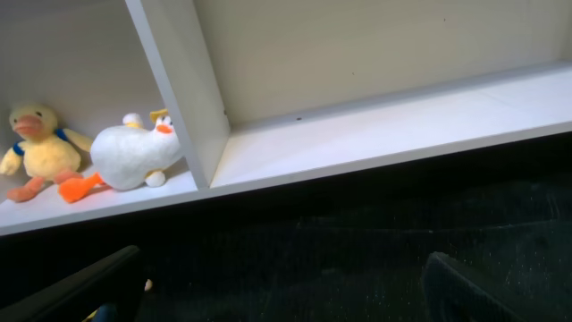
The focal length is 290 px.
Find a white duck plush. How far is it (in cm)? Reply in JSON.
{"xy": [134, 152], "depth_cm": 33.3}
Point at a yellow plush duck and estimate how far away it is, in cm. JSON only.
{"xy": [50, 156], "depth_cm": 40.4}
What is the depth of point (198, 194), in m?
0.323
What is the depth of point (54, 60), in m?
0.417
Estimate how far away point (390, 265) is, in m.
0.292
